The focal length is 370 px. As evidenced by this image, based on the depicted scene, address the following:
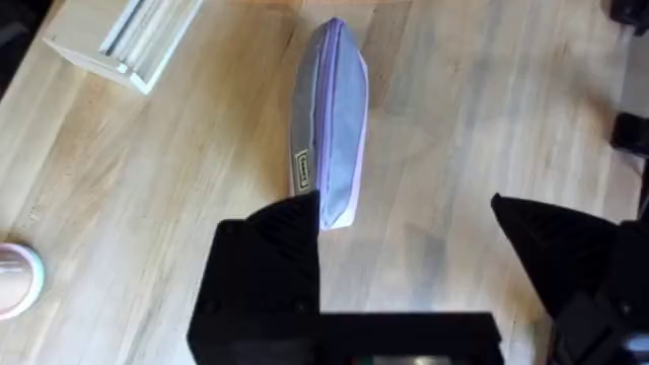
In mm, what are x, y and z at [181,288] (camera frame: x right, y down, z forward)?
(-155, 113, 407)

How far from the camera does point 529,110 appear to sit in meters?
0.45

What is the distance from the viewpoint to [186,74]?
462 millimetres

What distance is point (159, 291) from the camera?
16.02 inches

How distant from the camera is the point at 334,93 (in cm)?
35.1

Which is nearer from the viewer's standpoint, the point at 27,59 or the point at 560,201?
the point at 560,201

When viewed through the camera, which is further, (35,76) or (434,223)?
(35,76)

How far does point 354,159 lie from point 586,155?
11.23 inches

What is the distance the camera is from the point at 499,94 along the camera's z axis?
454mm

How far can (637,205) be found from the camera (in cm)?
42.5

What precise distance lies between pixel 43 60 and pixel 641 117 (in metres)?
0.74

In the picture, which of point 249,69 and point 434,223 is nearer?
point 434,223

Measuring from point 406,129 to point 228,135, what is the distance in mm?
214

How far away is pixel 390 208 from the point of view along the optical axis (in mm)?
425

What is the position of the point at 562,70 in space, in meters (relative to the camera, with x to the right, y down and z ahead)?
(0.300, -0.144, 0.460)

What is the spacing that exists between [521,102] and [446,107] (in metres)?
0.09

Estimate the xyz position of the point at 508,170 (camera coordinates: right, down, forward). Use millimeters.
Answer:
(220, -18, 434)

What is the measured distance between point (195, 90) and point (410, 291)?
0.35 m

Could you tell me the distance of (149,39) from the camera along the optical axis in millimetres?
461

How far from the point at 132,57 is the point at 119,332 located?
0.32 meters

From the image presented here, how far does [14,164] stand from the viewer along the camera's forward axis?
1.438 ft
